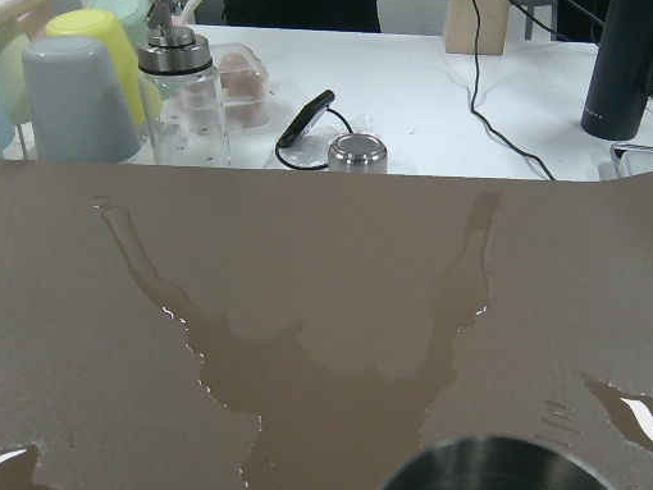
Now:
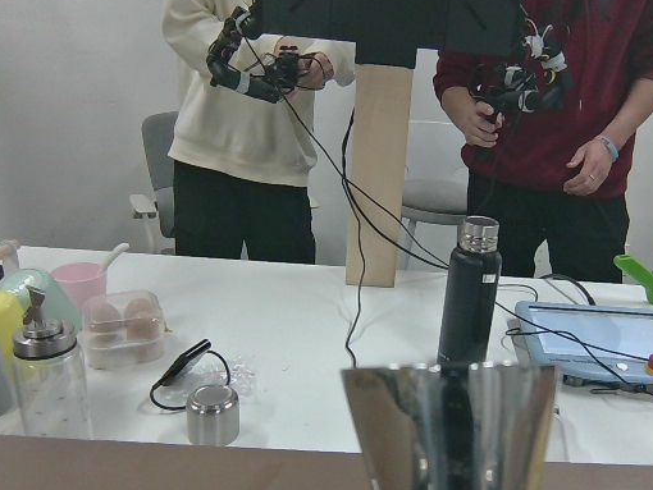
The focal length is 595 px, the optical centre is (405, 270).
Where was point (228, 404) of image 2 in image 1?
[375, 156]
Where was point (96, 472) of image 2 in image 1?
[280, 200]
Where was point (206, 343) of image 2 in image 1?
[331, 96]
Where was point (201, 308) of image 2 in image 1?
[294, 76]
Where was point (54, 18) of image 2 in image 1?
out of view
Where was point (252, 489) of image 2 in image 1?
[476, 215]
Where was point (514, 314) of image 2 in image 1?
hidden
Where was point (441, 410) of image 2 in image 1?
out of view
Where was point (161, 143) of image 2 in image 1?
out of view
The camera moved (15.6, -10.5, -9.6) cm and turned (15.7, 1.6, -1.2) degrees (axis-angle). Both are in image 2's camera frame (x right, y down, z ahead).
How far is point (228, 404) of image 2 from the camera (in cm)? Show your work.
In image 1: (375, 156)
Lens distortion: small
Without the rotation = (375, 156) rotated by (-15.7, -1.6, 1.2) degrees = (359, 320)
Parallax in x = 359 - 228 = 131 px
Pixels from centre = 359 - 405 = -46 px
Depth = (focal length * move right - pixels from centre * move ahead) / parallax = (595 * 15.6 - (-46) * (-9.6)) / 131 = (9282 - 441.6) / 131 = 8840.4 / 131 = 67.5 cm
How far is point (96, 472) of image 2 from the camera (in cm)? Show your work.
In image 1: (280, 200)
Lens distortion: small
Without the rotation = (280, 200) rotated by (-15.7, -1.6, 1.2) degrees = (262, 361)
Parallax in x = 262 - 96 = 166 px
Pixels from centre = 262 - 405 = -143 px
Depth = (focal length * move right - pixels from centre * move ahead) / parallax = (595 * 15.6 - (-143) * (-9.6)) / 166 = (9282 - 1372.8) / 166 = 7909.2 / 166 = 47.6 cm
